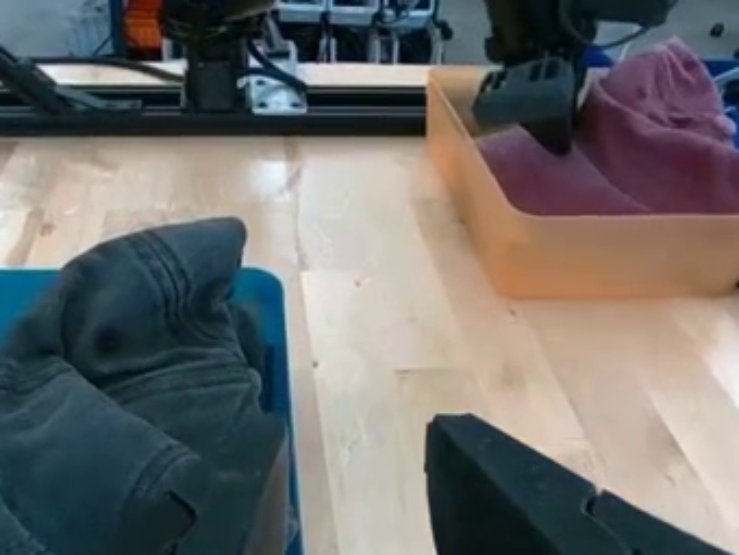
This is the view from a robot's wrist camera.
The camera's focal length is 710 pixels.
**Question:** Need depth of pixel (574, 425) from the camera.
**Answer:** Depth: 39.0 centimeters.

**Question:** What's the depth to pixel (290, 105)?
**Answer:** Depth: 64.8 centimeters.

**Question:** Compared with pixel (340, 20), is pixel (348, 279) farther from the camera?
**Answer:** no

